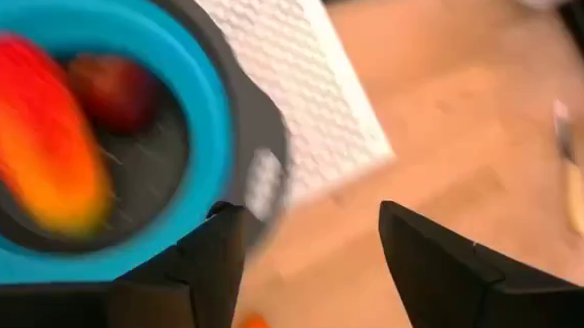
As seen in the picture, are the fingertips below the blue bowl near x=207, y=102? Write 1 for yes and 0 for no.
1.
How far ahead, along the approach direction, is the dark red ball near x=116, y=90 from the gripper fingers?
Approximately 112 millimetres.
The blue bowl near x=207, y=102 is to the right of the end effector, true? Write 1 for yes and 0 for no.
0
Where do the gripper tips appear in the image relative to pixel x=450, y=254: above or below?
In the image, the gripper tips are above pixel x=450, y=254.
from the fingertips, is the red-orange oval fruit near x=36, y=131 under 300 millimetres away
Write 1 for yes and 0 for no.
1
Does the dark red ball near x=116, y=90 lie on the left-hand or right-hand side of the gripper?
Should be left.
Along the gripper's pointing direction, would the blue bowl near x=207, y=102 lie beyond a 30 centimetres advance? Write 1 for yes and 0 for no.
0
